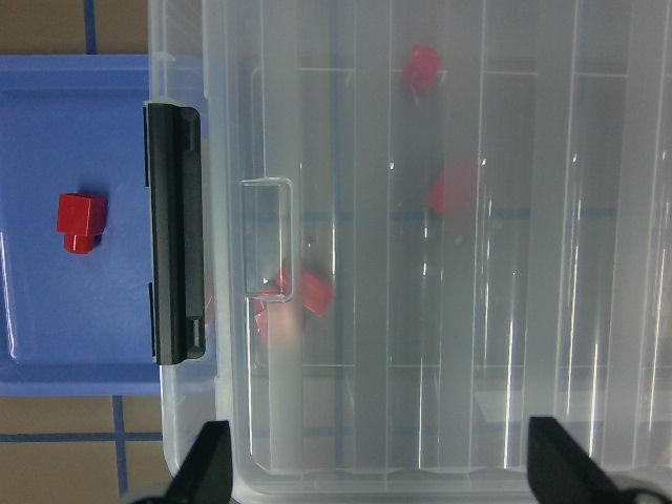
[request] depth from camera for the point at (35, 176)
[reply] The depth is 48.6 cm.
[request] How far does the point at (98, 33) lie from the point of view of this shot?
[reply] Estimated at 47.2 cm.
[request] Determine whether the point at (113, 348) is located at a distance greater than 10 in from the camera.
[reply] yes
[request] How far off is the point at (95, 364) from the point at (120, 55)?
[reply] Just about 31.2 cm.
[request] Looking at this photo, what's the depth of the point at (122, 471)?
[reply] Close to 53.1 cm.
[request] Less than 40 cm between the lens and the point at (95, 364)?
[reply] no
